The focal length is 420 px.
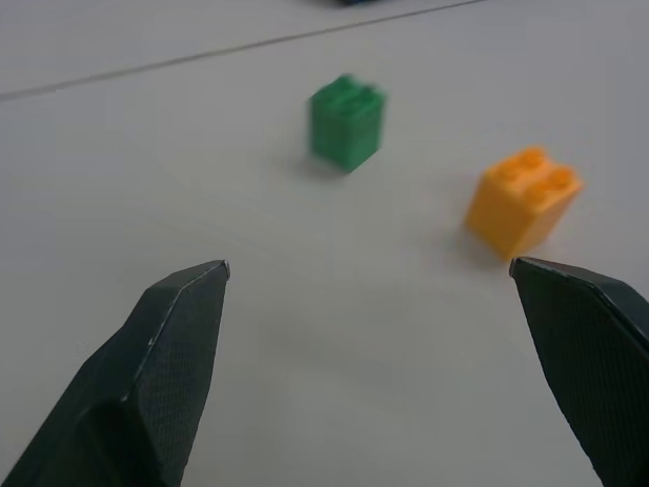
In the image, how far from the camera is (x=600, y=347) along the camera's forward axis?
0.226 feet

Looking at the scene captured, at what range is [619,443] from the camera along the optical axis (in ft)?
0.21

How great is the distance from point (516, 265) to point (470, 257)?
7.6 cm

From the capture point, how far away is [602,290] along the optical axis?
0.231 feet

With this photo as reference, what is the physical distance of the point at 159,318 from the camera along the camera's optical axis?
66 mm

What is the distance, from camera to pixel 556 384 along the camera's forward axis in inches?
3.18

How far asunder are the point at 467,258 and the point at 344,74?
5.80 inches

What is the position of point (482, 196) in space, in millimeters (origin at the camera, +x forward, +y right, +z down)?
(173, 66, -20)

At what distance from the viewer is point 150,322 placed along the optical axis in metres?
0.07

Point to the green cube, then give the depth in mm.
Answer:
[346, 121], 193 mm

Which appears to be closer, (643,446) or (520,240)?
(643,446)

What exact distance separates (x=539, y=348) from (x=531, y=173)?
0.333 ft

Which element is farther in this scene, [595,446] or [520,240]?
[520,240]

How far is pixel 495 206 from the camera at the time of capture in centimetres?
16.9

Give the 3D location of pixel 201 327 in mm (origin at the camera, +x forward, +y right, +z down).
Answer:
(81, -24, 16)

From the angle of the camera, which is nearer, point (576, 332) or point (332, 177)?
point (576, 332)

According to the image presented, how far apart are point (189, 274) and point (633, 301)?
82 mm

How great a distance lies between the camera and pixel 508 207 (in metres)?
0.16
